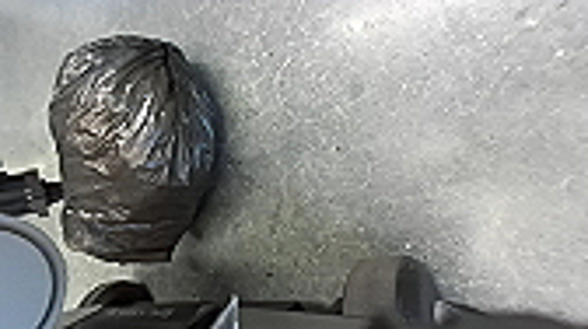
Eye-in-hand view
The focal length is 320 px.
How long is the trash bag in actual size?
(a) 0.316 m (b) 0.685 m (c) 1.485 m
(a) 0.316 m

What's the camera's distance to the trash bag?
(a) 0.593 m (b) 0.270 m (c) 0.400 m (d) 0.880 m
(c) 0.400 m

